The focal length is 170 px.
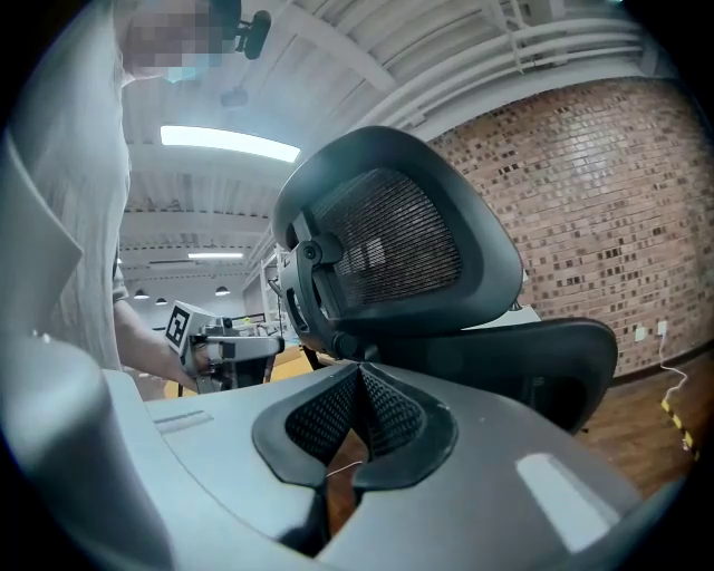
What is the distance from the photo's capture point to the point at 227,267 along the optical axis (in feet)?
13.625

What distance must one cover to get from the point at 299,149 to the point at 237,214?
2480mm

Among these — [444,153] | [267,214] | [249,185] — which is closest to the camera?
[444,153]

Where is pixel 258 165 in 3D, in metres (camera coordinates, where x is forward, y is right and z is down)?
(1.678, -1.274, -1.463)

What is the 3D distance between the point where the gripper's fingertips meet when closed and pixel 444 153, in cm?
180.9

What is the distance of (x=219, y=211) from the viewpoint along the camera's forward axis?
2488 millimetres

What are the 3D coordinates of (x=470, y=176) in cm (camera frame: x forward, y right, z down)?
(109.7, 90.0, -85.9)

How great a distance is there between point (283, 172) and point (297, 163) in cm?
22.2

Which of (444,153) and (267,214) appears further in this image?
(267,214)

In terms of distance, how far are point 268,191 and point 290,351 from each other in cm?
269.6

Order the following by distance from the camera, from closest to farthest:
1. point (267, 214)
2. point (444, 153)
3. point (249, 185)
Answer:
point (444, 153) < point (249, 185) < point (267, 214)

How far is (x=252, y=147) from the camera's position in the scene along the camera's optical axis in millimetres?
1018

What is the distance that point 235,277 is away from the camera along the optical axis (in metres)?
4.420

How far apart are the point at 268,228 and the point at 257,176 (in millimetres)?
1287

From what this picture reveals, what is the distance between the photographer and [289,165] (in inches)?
76.93

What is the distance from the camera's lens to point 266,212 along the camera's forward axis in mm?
3014

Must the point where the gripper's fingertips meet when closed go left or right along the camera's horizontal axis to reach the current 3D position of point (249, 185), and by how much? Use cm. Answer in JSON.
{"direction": "left", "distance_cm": 172.7}

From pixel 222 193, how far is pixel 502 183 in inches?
140.18

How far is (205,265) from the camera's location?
12.508ft

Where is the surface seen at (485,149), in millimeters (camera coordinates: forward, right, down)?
(960, 1021, -1071)

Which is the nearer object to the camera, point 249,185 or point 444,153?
point 444,153

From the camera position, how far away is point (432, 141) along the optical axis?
1257 millimetres

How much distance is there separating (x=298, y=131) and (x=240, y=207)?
194.8 cm

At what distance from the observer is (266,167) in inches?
69.46

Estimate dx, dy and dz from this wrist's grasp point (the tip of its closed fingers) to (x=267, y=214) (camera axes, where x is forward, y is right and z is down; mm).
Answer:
(2995, -1910, -1448)
